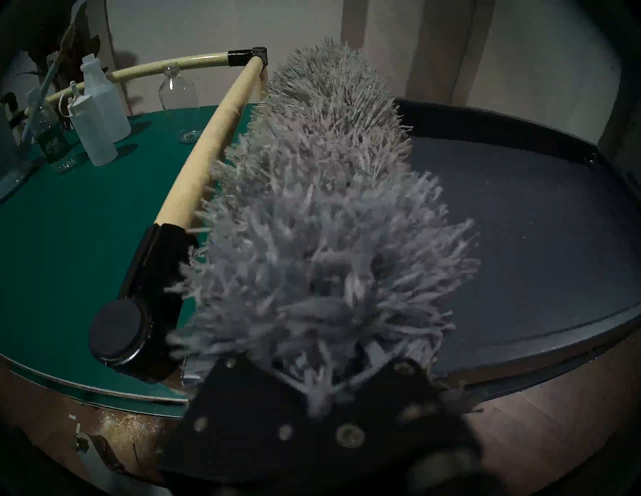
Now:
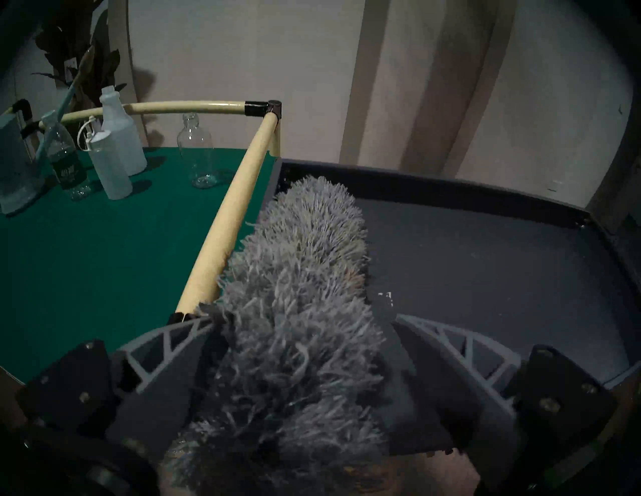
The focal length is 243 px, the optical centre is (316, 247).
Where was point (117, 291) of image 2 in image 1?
[106, 251]
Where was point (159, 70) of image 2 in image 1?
[139, 50]
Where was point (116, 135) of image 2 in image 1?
[98, 99]
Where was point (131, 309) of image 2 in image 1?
[121, 267]
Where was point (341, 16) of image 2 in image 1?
out of view
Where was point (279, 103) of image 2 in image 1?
[263, 49]
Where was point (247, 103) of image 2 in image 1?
[230, 53]
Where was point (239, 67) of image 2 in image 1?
[222, 35]
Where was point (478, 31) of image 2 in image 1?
out of view
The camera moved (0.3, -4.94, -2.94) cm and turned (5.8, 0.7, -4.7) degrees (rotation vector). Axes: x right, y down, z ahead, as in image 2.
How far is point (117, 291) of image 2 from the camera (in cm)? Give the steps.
In image 1: (106, 251)
Lens distortion: too large to triangulate
Depth by eye ≈ 29.4 cm
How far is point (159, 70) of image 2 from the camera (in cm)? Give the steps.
In image 1: (139, 50)
Lens distortion: too large to triangulate
Depth by eye ≈ 122.0 cm
